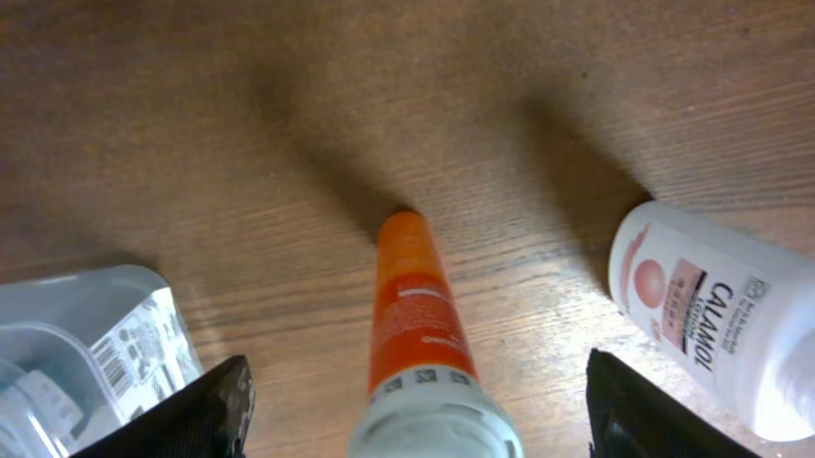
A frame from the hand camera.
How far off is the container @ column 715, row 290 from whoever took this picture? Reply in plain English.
I'd estimate 14.4 cm.

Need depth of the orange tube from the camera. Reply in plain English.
Estimated at 9.3 cm.

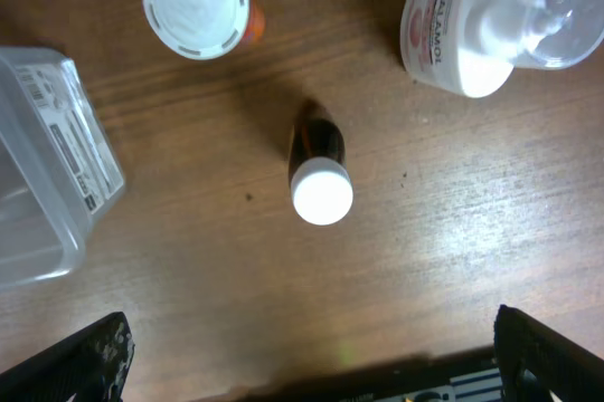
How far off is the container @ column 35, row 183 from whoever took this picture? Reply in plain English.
I'd estimate 18.3 cm.

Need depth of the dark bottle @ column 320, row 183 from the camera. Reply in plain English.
Estimated at 16.9 cm.

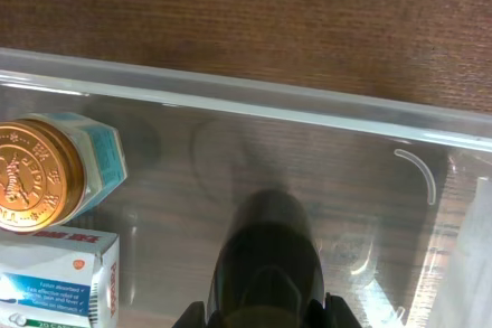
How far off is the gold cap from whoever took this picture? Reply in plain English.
I'd estimate 12.4 cm.

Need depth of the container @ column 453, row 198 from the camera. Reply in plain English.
Estimated at 16.9 cm.

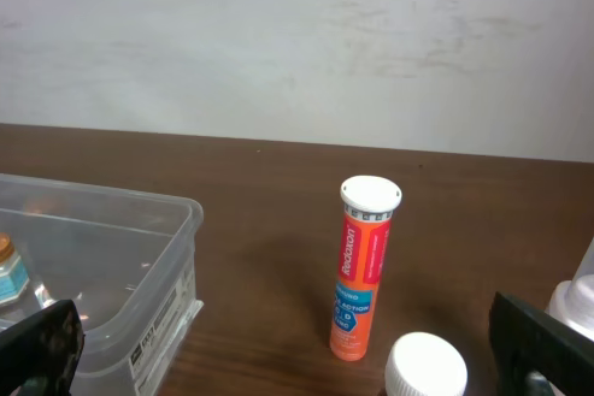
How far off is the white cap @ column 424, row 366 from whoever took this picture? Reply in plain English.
I'd estimate 15.1 cm.

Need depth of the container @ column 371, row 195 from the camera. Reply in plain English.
Estimated at 22.0 cm.

